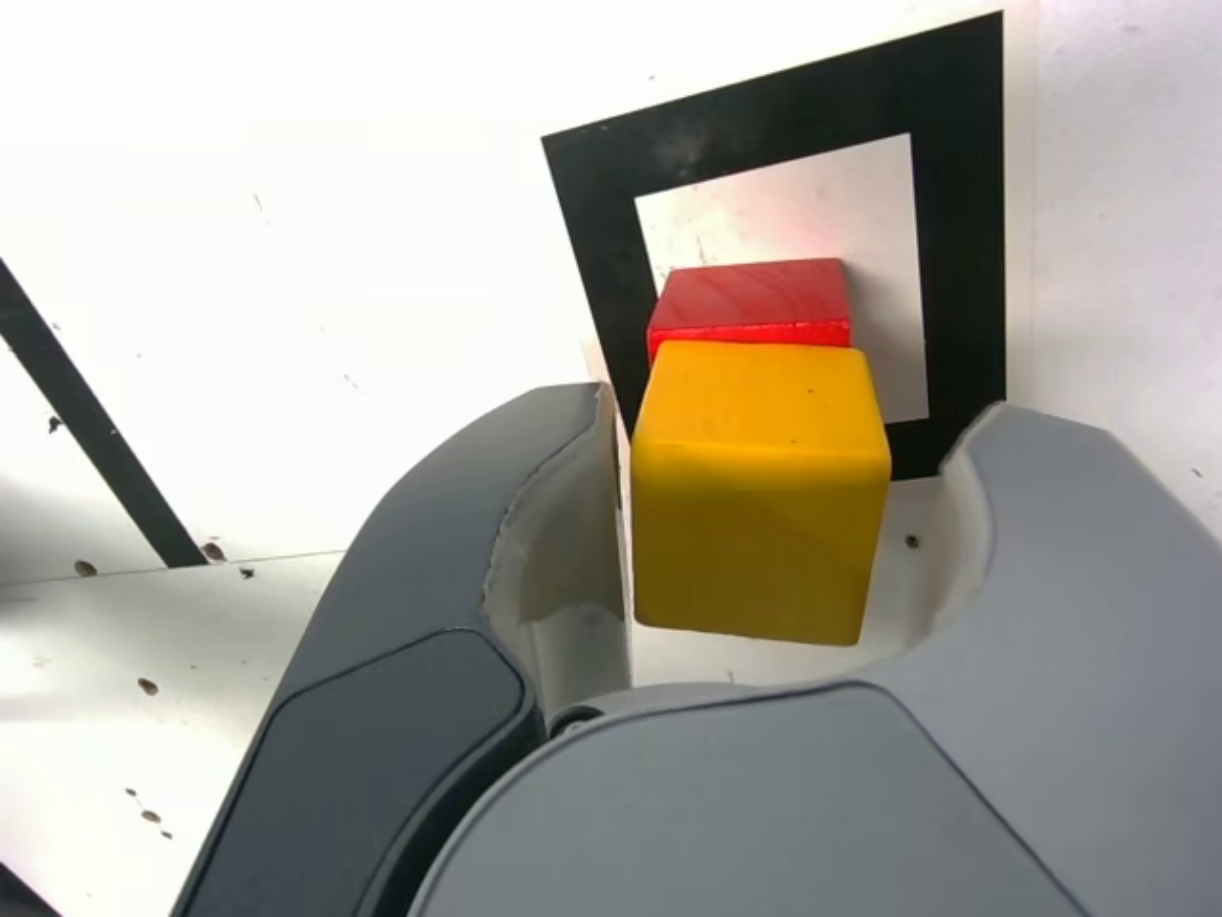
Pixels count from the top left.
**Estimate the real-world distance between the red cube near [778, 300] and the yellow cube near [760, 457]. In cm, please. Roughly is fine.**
About 6 cm, straight-line.

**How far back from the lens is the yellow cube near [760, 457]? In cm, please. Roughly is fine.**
That's 11 cm.

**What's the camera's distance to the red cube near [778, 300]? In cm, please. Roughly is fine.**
Depth: 16 cm.

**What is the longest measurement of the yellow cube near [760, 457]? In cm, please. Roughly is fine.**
I'd guess 5 cm.

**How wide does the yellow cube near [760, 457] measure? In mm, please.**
Roughly 38 mm.

